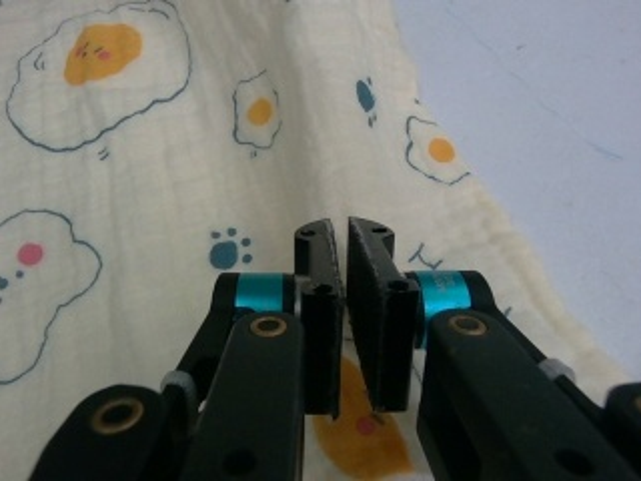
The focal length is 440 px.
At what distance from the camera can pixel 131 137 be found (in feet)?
0.527

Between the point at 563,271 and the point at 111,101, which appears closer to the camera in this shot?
the point at 563,271

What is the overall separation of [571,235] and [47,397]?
0.169 metres

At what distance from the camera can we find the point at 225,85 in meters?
0.172

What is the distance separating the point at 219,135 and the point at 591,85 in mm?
146

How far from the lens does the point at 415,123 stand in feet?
0.540

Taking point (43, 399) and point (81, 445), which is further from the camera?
point (43, 399)

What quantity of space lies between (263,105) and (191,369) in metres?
0.122

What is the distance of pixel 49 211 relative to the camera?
14.6 cm

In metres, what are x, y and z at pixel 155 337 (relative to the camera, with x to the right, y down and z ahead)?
(-0.047, 0.027, 0.120)

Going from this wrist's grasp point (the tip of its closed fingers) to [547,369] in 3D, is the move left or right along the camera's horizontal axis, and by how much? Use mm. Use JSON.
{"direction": "right", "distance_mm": 32}

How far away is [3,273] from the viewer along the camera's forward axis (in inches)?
5.34

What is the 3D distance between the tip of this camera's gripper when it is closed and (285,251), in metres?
0.018

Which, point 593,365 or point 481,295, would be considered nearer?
point 481,295

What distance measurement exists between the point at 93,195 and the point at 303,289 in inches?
4.30

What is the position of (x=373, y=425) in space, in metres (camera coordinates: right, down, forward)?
(0.011, 0.039, 0.093)

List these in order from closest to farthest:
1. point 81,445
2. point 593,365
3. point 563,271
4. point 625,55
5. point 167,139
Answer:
point 81,445
point 593,365
point 563,271
point 167,139
point 625,55

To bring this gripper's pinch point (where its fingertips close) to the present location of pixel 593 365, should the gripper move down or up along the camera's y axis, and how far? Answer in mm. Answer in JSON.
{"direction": "down", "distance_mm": 26}

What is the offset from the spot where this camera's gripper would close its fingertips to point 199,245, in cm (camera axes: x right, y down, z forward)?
(-4.0, -0.5, 2.1)

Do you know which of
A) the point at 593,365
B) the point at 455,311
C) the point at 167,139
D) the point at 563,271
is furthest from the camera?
the point at 167,139

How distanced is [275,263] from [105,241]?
0.062m

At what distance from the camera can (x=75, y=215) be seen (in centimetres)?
14.6

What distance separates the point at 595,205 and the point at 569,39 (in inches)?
3.21

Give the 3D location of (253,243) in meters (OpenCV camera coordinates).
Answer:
(-0.020, 0.001, 0.130)

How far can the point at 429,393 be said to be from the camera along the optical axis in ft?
0.232

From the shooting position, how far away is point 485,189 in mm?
153

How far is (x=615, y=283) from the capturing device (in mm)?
139
